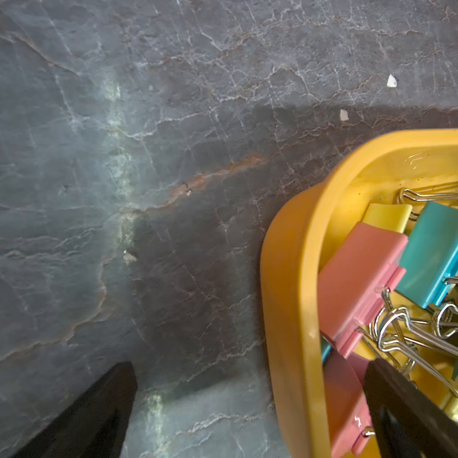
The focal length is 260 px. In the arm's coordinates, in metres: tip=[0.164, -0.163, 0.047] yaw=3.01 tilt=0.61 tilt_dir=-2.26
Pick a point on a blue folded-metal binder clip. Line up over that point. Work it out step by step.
Blue folded-metal binder clip: at (434, 255)
Spot straight below the gripper: (223, 332)
Error right in the picture ≈ 0.107 m
Error up in the picture ≈ 0.037 m
Picture right, in the arm's axes = (cos(yaw), sin(yaw)) = (cos(3.01), sin(3.01)) = (-0.991, 0.131)
Picture up, in the arm's axes = (-sin(yaw), cos(yaw)) = (-0.131, -0.991)
Move = error right · picture right + error up · picture up = 0.107 · (-0.991, 0.131) + 0.037 · (-0.131, -0.991) = (-0.111, -0.023) m
Goal = tip + move = (0.164, -0.163) + (-0.111, -0.023) = (0.053, -0.186) m
Distance to move = √((-0.111)² + (-0.023)²) = 0.113 m
Already lined up (within 0.02 m)? 0.113 ≥ 0.02, so no
